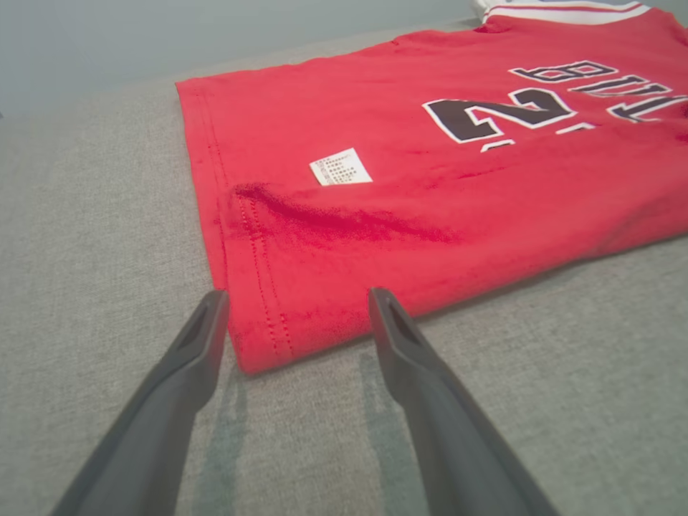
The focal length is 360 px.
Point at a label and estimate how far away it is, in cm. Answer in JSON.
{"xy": [338, 169], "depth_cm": 17.8}
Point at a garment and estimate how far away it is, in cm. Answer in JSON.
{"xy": [539, 156], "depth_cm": 17.4}
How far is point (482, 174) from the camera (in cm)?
16.9
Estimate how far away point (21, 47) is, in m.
0.518
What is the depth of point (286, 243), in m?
0.150
